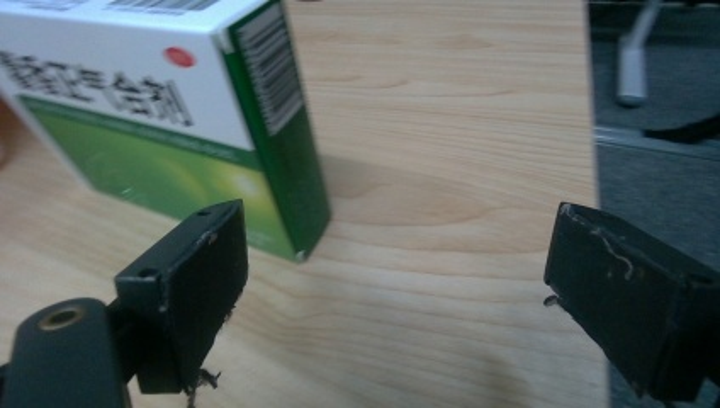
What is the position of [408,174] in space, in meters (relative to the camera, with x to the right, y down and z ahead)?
(0.024, -0.014, 0.180)

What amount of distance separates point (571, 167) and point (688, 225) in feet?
2.62

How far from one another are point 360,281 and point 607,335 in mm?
83

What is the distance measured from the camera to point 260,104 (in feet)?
0.34

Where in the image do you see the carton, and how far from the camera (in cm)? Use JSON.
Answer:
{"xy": [172, 111], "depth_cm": 11.3}

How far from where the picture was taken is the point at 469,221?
0.16 metres

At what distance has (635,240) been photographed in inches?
2.84

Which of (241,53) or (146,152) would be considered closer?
(241,53)

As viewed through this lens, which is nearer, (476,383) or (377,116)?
(476,383)

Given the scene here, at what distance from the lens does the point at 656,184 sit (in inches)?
32.07

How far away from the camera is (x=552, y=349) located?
0.384 ft

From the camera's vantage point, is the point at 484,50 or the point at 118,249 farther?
the point at 484,50

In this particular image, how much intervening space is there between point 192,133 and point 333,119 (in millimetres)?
112

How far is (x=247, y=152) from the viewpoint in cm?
11.1

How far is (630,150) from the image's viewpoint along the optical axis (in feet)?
2.93

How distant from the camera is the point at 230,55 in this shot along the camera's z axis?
9.0 cm

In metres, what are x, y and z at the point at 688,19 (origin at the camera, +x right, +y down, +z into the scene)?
(1.145, -0.640, 1.280)

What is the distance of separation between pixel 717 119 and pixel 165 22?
1.27 meters
